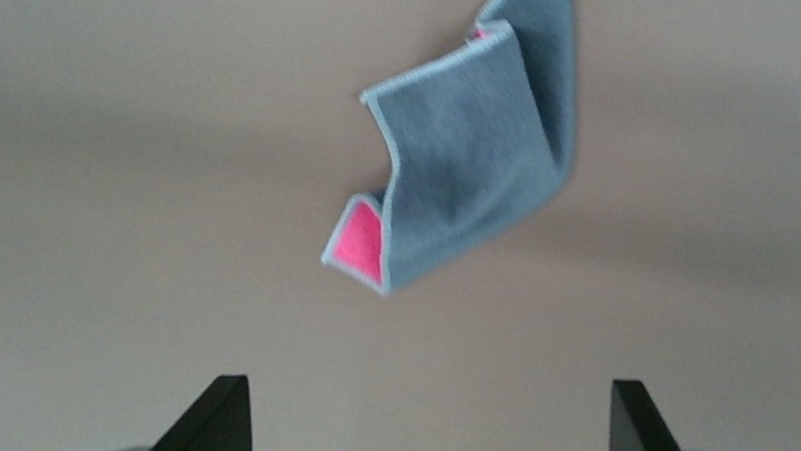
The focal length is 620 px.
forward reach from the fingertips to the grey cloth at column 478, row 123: 0.216 m
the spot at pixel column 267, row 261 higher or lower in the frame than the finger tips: higher
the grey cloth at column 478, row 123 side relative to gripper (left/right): right
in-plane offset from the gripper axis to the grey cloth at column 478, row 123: right 0.014 m, up 0.063 m
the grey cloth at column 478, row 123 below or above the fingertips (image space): above
